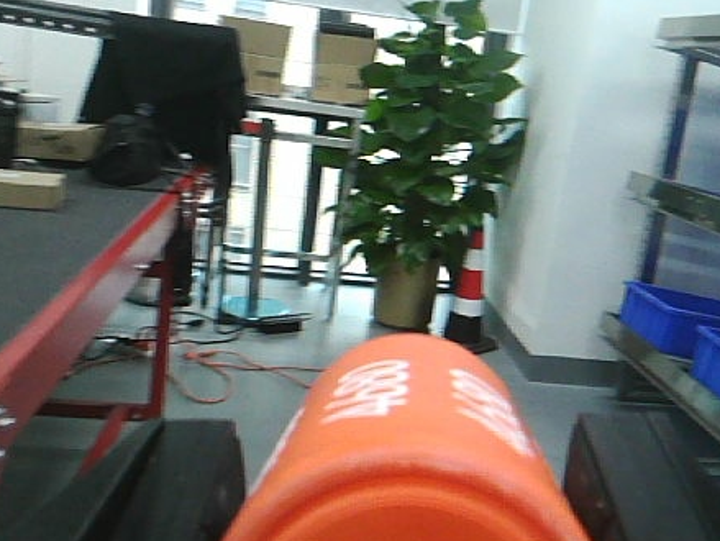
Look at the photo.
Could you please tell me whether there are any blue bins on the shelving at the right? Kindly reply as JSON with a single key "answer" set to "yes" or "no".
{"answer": "yes"}
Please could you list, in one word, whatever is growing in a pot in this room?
Plant
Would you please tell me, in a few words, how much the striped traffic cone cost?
Can't tell from the photo.
Q: distance between the surface at (120, 171) and the surface at (701, 317) in feet? Number only.
7.7
If you stretched a string from the orange cylinder at (410, 520) straight to the surface at (9, 274), how long would it be in feet? Number only.
3.8
